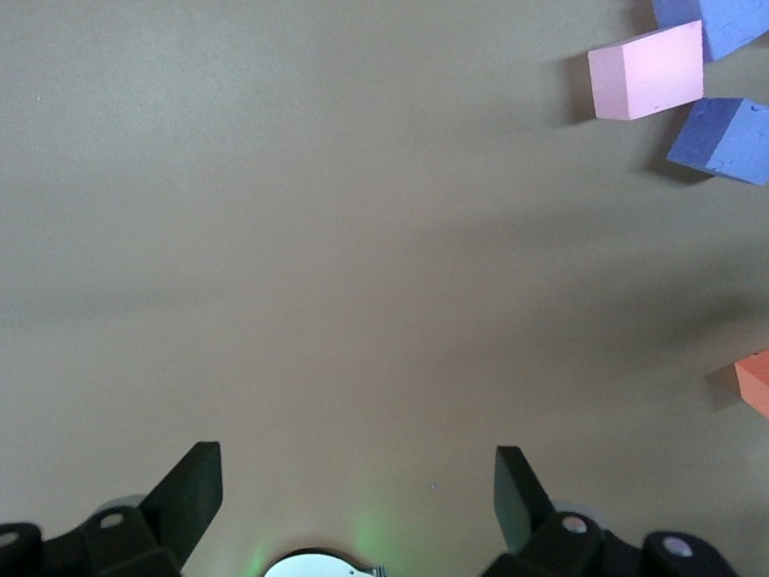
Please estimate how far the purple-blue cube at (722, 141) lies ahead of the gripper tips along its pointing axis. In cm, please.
25.9cm
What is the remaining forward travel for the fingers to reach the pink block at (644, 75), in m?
0.237m
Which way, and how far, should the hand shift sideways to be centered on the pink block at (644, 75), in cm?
22.2cm right
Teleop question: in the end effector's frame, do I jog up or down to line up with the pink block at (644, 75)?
up
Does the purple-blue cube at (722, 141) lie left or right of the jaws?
right
